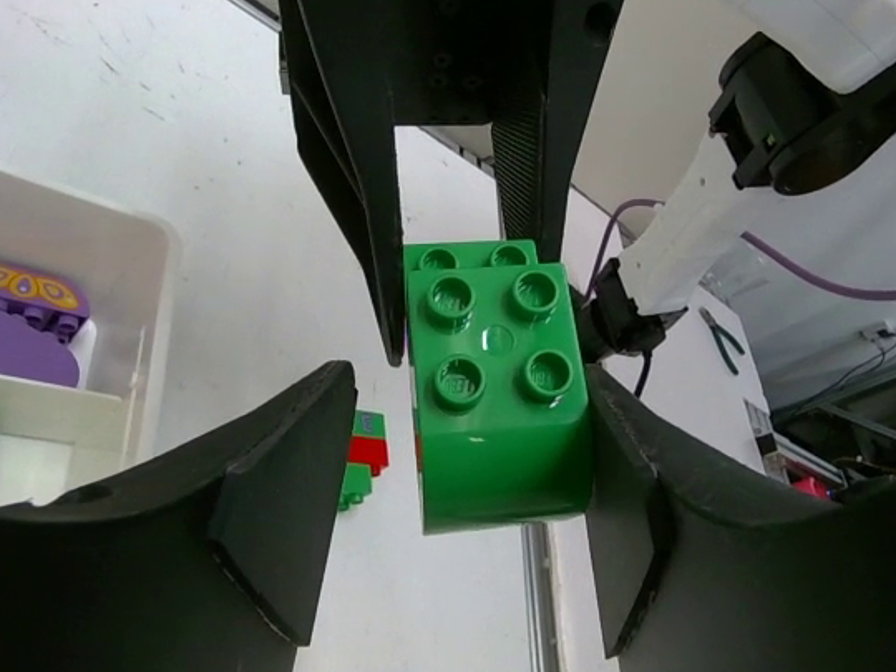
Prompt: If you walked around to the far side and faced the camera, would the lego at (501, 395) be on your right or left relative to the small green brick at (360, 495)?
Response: left

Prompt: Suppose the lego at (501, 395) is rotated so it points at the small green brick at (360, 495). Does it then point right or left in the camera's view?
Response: left

